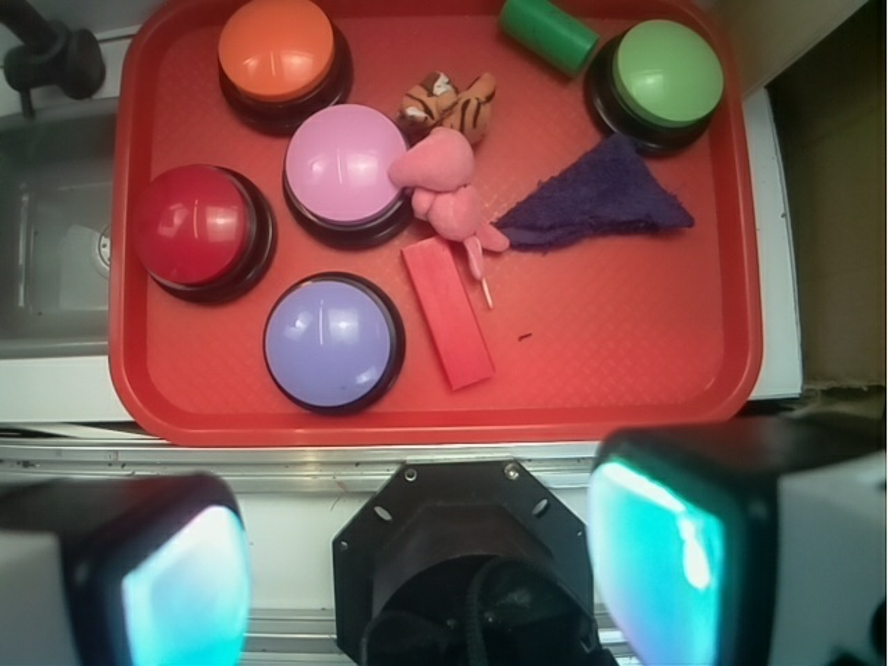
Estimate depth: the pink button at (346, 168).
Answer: 25.5 centimeters.
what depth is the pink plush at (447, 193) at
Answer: 25.2 centimeters.
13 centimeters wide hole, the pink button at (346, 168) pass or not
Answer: Yes.
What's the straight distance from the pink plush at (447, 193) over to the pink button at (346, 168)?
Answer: 5.9 centimeters.
